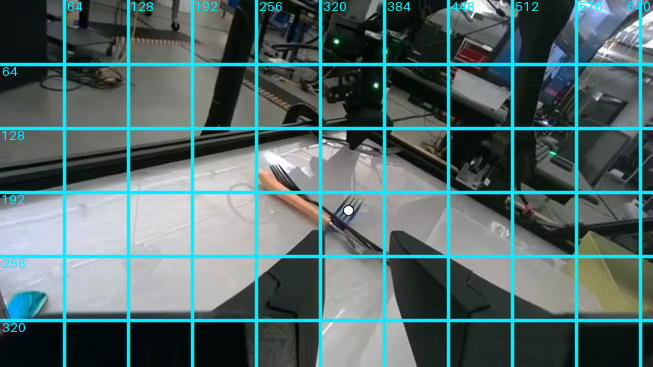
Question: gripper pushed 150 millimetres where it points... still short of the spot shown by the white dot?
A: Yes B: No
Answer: A: Yes

